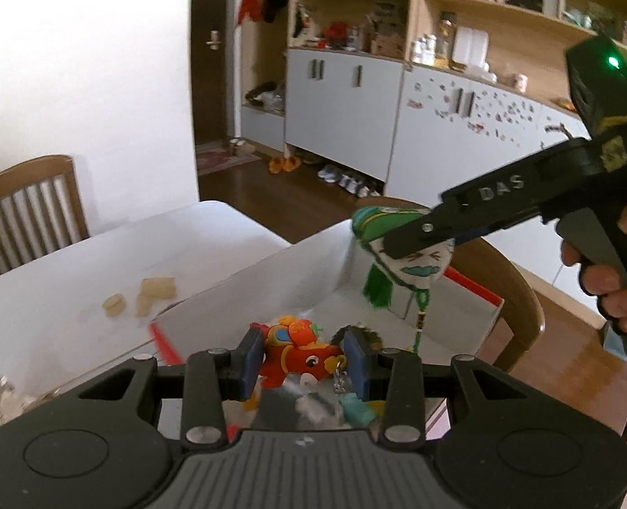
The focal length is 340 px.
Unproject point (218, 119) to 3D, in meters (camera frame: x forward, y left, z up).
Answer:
(2.927, 0.886, 1.279)

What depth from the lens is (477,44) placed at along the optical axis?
1.544 metres

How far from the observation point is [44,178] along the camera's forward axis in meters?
0.822

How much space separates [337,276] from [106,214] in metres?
1.104

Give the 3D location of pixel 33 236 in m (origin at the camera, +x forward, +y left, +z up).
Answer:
(0.893, 0.985, 0.066)

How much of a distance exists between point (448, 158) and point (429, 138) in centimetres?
15.8

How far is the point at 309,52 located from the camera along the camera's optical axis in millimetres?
2097

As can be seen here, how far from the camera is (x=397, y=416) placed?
67 millimetres

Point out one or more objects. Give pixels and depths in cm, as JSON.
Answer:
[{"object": "open red-edged box", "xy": [307, 265], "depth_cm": 38.3}]

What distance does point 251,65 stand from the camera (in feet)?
8.838

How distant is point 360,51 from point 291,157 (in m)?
1.028

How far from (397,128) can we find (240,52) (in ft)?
5.517

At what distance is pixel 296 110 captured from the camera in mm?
2418

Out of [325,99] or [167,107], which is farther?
[325,99]

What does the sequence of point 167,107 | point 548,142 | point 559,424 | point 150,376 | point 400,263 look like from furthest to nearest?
point 548,142
point 167,107
point 400,263
point 150,376
point 559,424

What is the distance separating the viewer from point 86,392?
0.066 m

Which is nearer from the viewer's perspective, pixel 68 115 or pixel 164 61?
pixel 68 115

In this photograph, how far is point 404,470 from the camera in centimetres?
4.9
